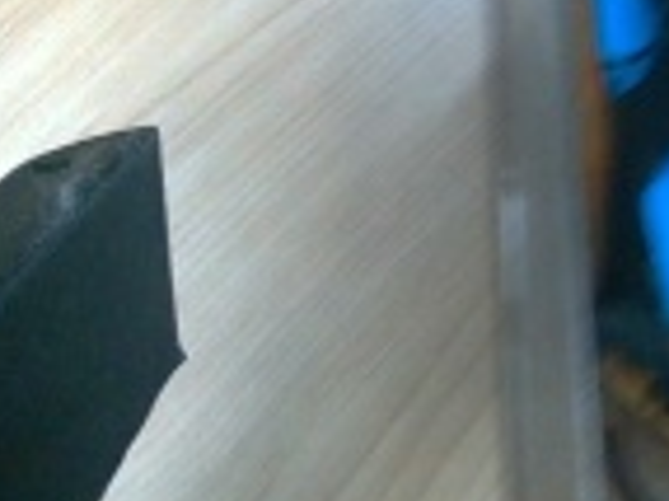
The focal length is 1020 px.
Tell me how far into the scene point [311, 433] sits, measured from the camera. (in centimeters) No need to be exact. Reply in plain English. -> 25 cm, roughly.
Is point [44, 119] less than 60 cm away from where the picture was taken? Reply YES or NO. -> YES
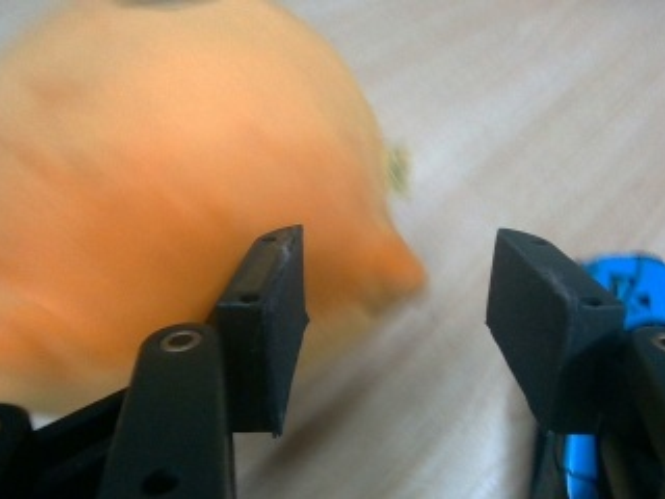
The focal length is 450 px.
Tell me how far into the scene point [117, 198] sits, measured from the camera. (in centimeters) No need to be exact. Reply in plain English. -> 11 cm, roughly.
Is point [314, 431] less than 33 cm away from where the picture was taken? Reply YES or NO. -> YES
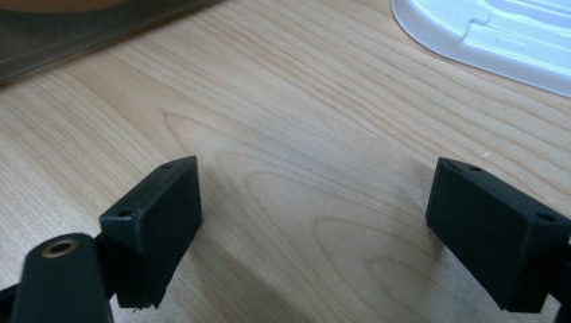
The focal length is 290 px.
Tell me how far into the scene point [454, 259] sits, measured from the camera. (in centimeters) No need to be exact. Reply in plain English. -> 9 cm, roughly.
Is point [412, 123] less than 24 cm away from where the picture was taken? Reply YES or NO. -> YES
